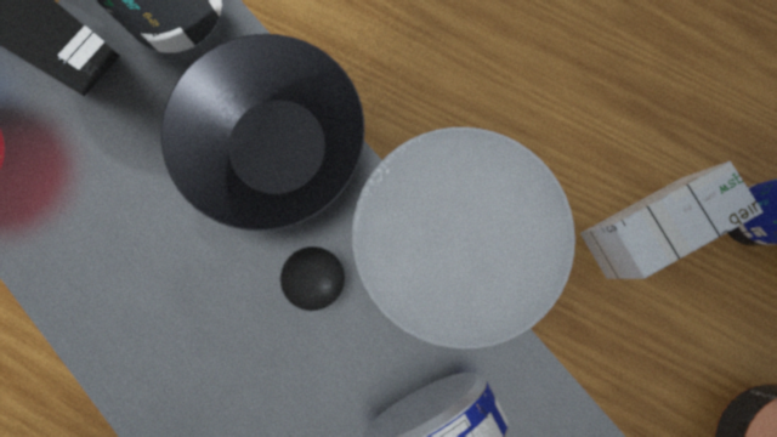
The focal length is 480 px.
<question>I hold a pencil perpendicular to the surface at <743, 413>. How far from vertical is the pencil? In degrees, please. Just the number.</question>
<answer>90</answer>
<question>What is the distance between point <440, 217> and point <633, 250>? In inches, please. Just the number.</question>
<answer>4.9</answer>
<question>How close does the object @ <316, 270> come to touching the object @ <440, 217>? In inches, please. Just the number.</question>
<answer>0.4</answer>
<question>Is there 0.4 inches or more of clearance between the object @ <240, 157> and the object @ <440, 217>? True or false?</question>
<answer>true</answer>
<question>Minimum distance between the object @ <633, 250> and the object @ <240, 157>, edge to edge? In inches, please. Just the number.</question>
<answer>6.4</answer>
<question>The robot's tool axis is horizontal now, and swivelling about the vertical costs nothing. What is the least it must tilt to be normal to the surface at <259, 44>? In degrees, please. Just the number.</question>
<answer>37</answer>
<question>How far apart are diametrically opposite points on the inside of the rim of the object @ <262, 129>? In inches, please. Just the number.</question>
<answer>5.2</answer>
